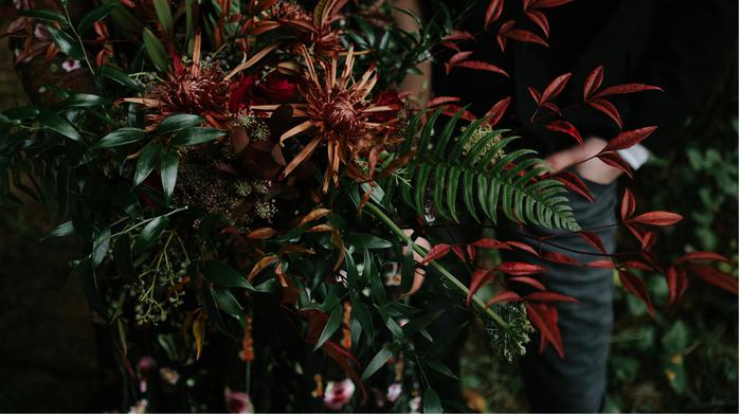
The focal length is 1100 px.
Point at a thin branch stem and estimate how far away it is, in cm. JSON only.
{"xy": [435, 264], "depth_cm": 90.9}
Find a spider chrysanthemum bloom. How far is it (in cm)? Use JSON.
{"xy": [337, 114], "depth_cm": 88.4}
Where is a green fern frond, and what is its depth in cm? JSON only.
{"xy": [480, 176], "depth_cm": 90.1}
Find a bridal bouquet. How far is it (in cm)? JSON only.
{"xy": [265, 172], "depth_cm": 92.3}
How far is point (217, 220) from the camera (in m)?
0.95
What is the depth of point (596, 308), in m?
1.58
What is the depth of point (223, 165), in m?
0.93
